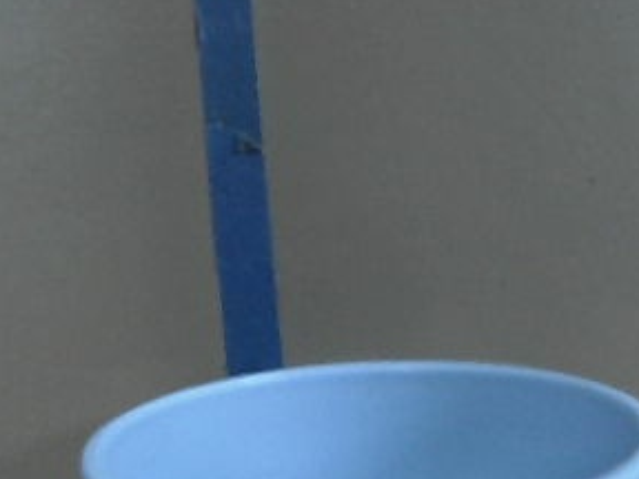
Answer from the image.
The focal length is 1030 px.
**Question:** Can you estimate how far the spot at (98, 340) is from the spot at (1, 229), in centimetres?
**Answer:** 2.7 centimetres

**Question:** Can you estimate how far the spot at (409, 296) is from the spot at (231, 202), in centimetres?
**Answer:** 3.7 centimetres

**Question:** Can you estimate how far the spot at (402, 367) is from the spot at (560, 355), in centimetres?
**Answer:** 3.1 centimetres

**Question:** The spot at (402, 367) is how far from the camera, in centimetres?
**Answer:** 18.9 centimetres

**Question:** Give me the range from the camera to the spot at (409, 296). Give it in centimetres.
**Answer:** 19.2 centimetres

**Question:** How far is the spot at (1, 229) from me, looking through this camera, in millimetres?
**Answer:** 184 millimetres

